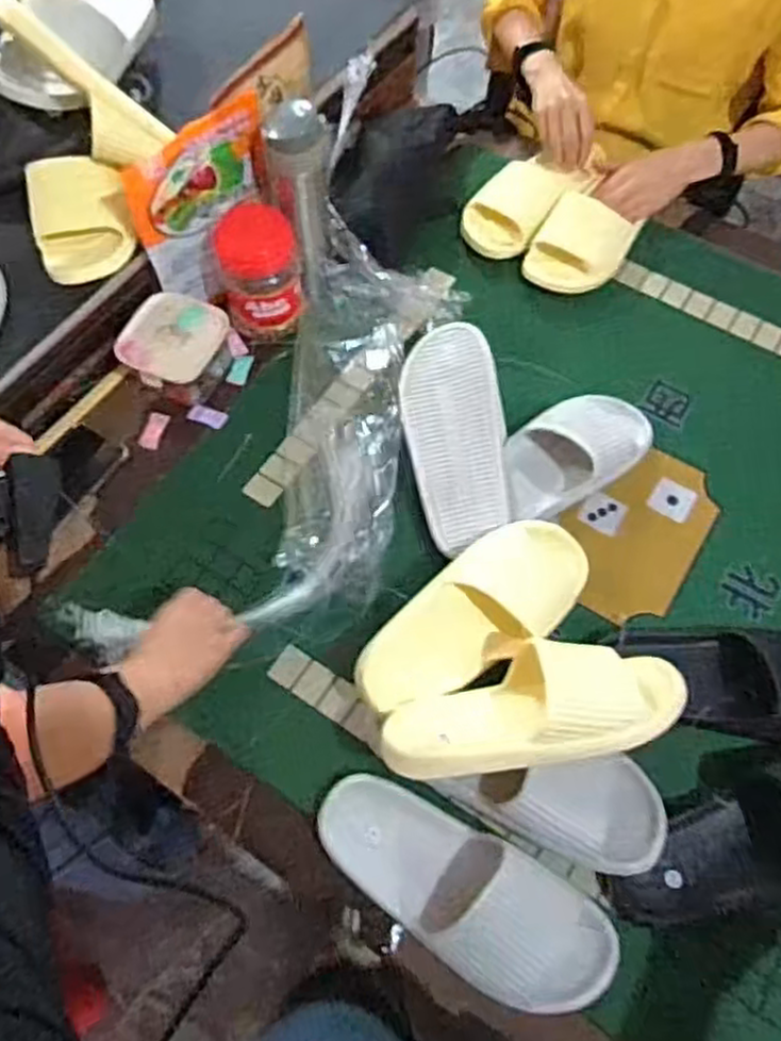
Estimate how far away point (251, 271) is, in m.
0.88
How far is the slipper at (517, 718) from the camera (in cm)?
70.1
